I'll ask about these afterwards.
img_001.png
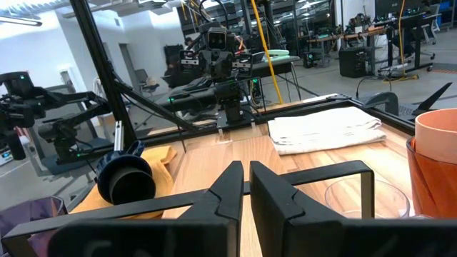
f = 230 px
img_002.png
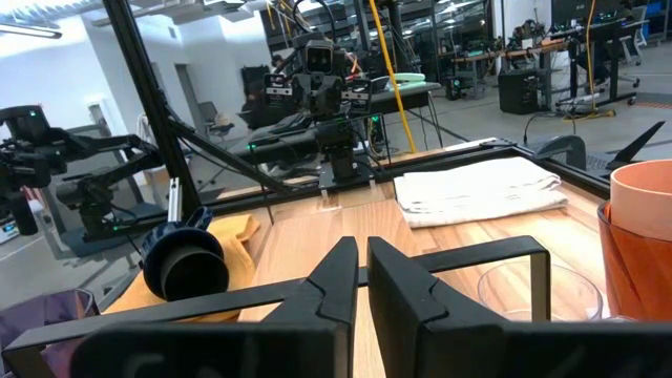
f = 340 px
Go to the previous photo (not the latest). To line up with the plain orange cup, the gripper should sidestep right.
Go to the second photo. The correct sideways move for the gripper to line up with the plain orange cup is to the right.
